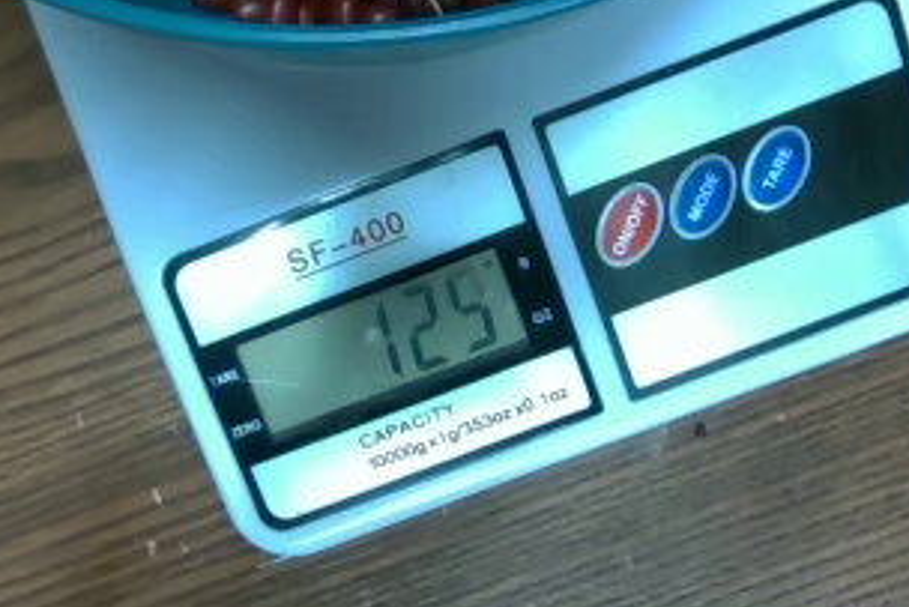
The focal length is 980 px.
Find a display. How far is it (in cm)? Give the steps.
Position in the image: (441, 321)
Opposite edges: (256, 391), (511, 295)
Size in pixels = sqrt((511 - 256)^2 + (391 - 295)^2) = 272 px
Physical size ≈ 5.1 cm
Depth = focal length * physical size / size in pixels = 980 * 5.1 / 272 = 18.4 cm
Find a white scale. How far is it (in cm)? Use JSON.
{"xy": [485, 249], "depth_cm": 18.0}
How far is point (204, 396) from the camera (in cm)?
18.4
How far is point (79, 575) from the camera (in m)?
0.20
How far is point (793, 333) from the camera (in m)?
0.18
